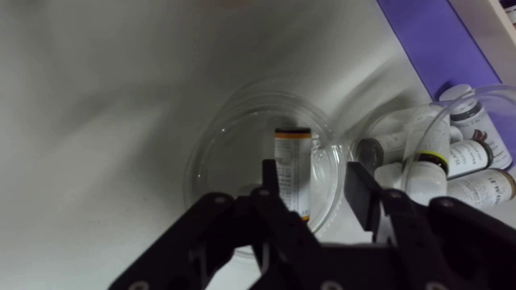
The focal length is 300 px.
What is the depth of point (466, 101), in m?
0.224
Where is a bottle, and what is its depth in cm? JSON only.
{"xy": [484, 188], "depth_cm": 18.8}
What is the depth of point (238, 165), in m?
0.208
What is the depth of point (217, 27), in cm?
19.4
